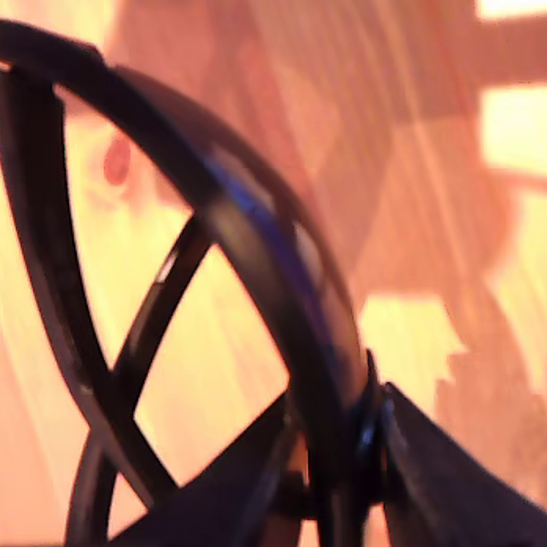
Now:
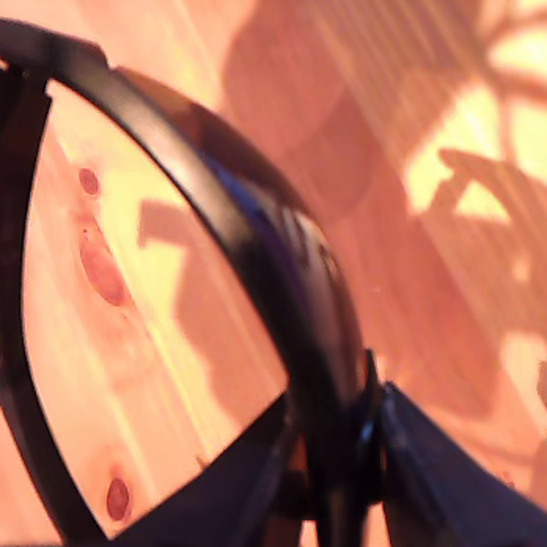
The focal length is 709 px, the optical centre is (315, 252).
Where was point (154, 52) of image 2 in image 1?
out of view
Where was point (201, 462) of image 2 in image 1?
[4, 372]
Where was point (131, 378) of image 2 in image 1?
out of view
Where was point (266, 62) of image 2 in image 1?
out of view
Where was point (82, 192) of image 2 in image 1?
out of view
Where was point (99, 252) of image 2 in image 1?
out of view
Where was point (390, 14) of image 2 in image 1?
out of view
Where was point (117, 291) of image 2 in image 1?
out of view
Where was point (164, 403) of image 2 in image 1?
out of view
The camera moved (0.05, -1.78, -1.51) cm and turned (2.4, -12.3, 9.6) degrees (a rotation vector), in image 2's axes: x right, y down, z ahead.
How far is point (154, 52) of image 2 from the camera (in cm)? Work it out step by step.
In image 1: out of view, so can't triangulate
Depth by eye: about 28.1 cm
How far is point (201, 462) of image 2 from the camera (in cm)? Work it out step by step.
In image 1: (4, 372)
Lens distortion: small
With the camera's turn undone = (4, 372) rotated by (-2.4, 12.3, -9.6) degrees = (194, 429)
Parallax in y = 429 - 462 = -33 px
Pixels from centre = 429 - 252 = 177 px
Depth = (focal length * move down - pixels from centre * move ahead) / parallax = (709 * (-1.78) - 177 * (-1.51)) / (-33) = (-1262.02 - (-267.27)) / (-33) = -994.75 / (-33) = 30.1 cm
